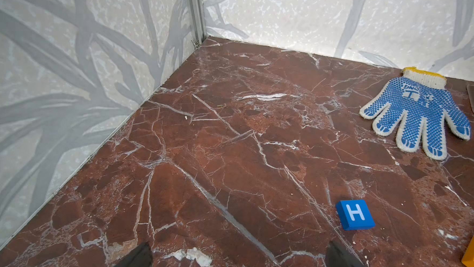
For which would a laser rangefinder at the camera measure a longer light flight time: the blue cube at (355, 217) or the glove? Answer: the glove
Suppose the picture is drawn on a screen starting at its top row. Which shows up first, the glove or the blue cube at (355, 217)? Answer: the glove
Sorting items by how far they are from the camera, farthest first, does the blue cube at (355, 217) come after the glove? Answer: yes
